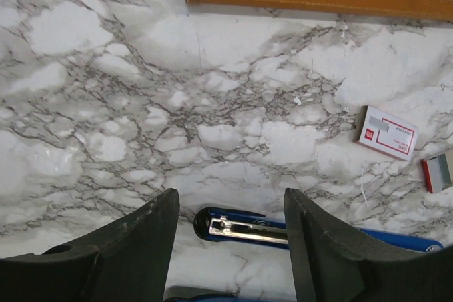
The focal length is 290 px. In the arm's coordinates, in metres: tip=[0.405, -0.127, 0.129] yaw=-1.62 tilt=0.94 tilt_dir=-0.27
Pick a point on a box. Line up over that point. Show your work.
Box: pixel (384, 134)
Going straight down, the gripper lands at: (202, 183)
Error right in the picture ≈ 0.185 m
Error up in the picture ≈ 0.047 m
Picture right, in the arm's axes = (cos(yaw), sin(yaw)) = (cos(-1.62), sin(-1.62)) = (-0.049, -0.999)
Picture up, in the arm's axes = (-sin(yaw), cos(yaw)) = (0.999, -0.049)
Move = error right × picture right + error up × picture up = 0.185 × (-0.049, -0.999) + 0.047 × (0.999, -0.049) = (0.038, -0.187) m
Target = tip + move = (0.405, -0.127) + (0.038, -0.187) = (0.443, -0.314) m
Length of the move = √(0.038² + (-0.187)²) = 0.191 m
Lined up to begin with (within 0.02 m)? 0.191 ≥ 0.02, so no
